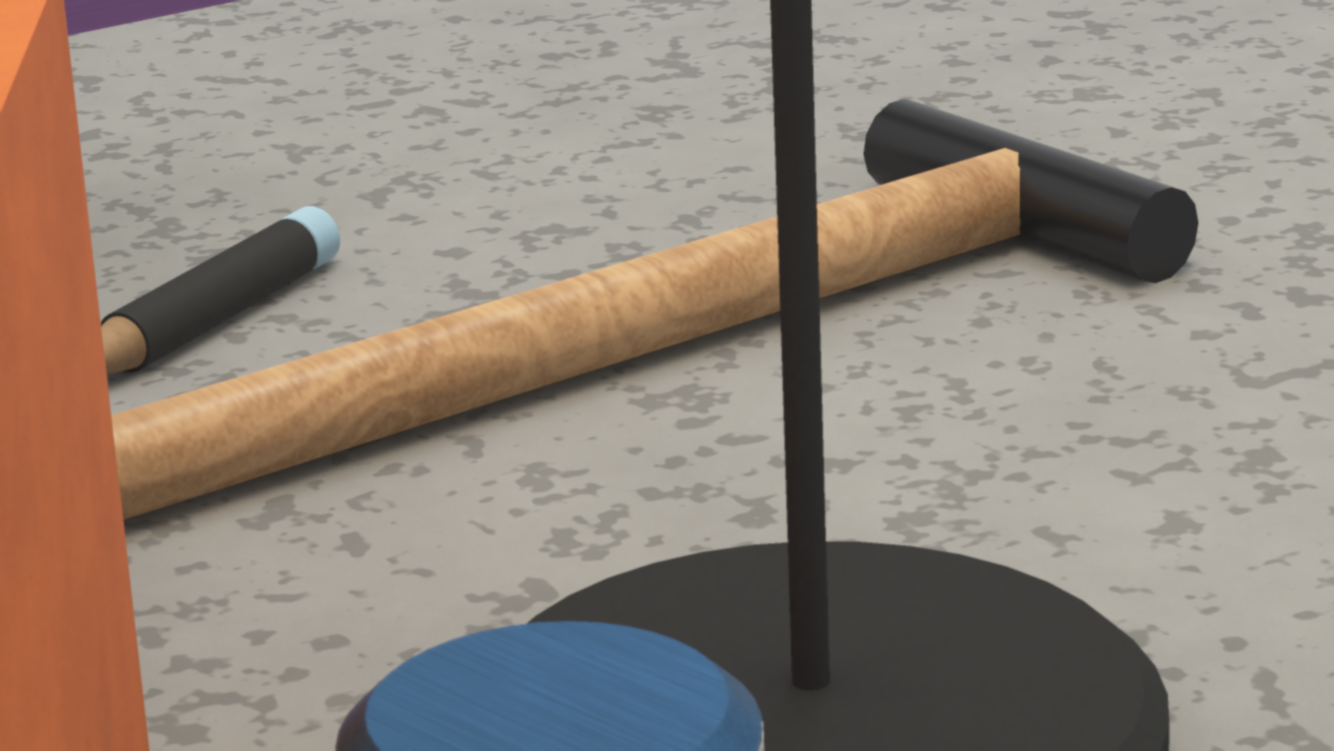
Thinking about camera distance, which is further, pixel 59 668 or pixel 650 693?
pixel 59 668

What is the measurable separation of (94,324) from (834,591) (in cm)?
17.0

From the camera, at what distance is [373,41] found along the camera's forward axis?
1161mm

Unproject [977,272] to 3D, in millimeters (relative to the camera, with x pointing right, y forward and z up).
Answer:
(86, 928, 29)

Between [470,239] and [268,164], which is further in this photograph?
[268,164]

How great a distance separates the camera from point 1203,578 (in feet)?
2.44

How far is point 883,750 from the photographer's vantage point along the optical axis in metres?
0.64

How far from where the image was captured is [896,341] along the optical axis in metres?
0.88

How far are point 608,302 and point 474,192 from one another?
0.523ft

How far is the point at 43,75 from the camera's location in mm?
582

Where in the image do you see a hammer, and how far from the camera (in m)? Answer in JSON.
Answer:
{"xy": [657, 303], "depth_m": 0.866}

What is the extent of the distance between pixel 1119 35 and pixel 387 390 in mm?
397

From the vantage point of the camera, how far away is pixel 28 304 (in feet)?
1.80

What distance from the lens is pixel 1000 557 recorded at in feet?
2.49

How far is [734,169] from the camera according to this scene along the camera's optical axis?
1018 millimetres

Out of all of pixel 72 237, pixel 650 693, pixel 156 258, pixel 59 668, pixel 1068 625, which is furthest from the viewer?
pixel 156 258

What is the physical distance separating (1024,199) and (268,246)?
210mm

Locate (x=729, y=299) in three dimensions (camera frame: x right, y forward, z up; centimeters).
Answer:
(1.6, 87.9, 2.0)
